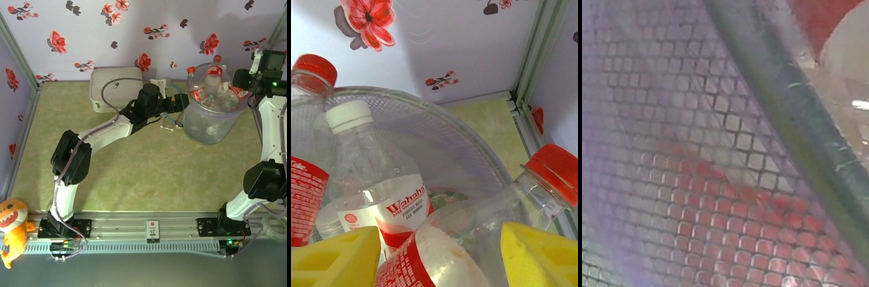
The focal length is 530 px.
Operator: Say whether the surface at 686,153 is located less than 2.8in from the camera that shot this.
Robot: Nope
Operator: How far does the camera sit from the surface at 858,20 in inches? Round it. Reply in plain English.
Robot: From where the picture was taken, the surface at 858,20 is about 6in away.
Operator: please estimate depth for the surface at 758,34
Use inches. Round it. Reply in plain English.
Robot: Along the camera's viewing axis, the surface at 758,34 is 4in out.
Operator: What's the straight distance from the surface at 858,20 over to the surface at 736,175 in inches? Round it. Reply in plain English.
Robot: The real-world distance between the surface at 858,20 and the surface at 736,175 is approximately 3in.
